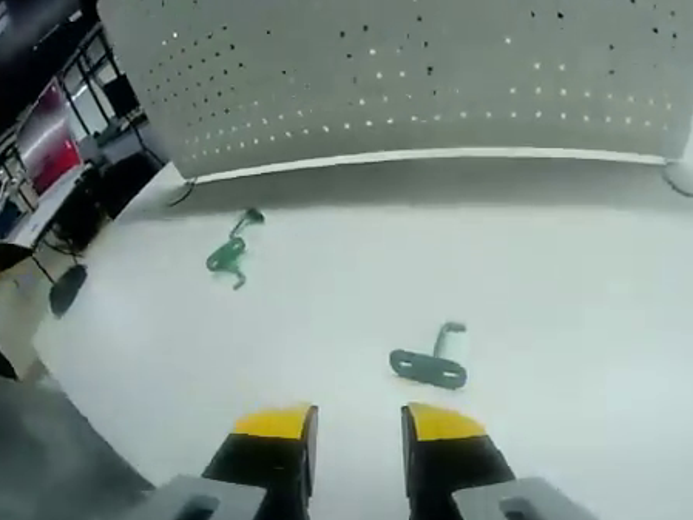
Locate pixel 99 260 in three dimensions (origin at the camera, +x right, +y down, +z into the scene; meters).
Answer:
(-0.422, 0.003, 0.441)

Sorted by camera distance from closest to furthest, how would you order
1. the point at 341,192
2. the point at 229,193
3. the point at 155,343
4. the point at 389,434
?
1. the point at 389,434
2. the point at 155,343
3. the point at 341,192
4. the point at 229,193

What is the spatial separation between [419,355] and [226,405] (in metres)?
0.136

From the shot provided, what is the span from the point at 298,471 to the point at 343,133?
34.3 cm

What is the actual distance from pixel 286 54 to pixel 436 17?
0.158 m

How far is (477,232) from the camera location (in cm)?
24.3

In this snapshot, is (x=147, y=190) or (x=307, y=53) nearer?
(x=307, y=53)

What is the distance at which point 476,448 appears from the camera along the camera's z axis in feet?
0.248

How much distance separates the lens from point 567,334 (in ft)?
0.535

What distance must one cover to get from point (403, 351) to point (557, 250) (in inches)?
5.43

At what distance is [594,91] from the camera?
0.210 metres

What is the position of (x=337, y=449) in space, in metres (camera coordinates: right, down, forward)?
(-0.006, 0.107, 0.162)

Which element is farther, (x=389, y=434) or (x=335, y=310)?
(x=335, y=310)

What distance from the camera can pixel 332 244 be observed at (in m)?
0.283

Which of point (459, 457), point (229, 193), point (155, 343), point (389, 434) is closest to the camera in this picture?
point (459, 457)

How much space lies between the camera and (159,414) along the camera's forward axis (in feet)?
0.680

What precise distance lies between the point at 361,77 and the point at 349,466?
0.326 m

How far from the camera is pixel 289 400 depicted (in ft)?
0.630

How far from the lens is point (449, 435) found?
8.6 centimetres

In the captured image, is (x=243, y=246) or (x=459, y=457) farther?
(x=243, y=246)

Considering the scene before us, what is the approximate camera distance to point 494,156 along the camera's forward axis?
307mm

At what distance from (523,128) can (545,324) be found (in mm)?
205

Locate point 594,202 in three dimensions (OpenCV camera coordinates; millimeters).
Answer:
(217, -49, 222)
